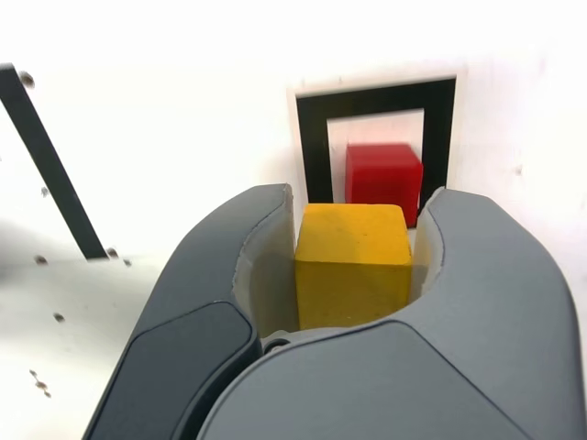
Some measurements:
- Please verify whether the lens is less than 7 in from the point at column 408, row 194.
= no
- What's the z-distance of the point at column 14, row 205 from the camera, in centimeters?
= 27.2
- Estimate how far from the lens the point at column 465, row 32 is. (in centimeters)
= 20.1
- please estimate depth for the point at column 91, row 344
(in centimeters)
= 35.0
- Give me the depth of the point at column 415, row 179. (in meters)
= 0.205
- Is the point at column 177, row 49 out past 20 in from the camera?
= no
